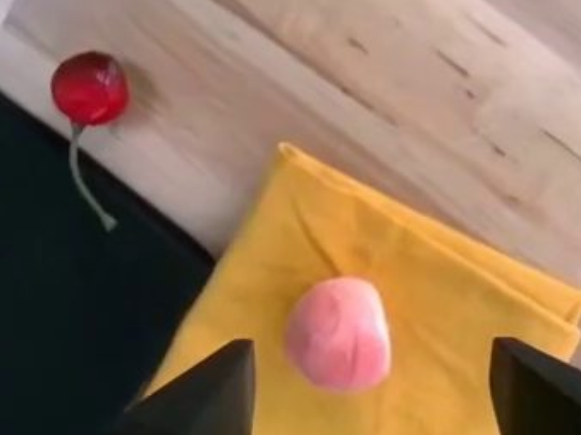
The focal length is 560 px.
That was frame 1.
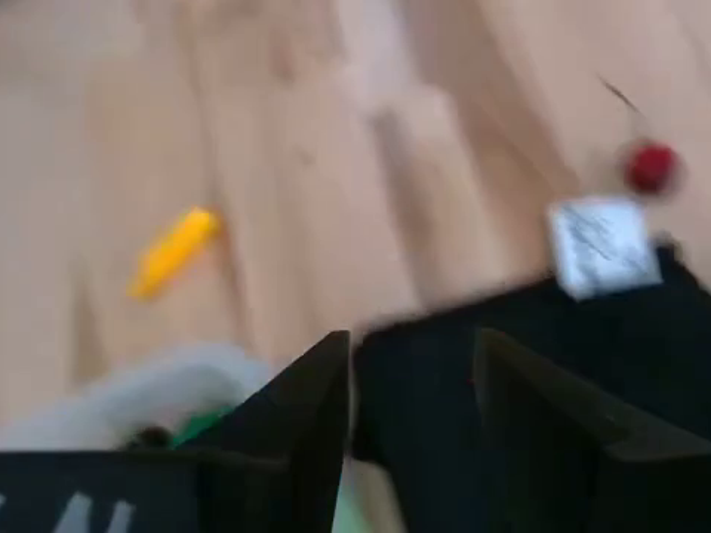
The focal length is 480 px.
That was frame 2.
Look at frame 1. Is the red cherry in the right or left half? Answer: left
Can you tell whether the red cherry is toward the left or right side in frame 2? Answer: right
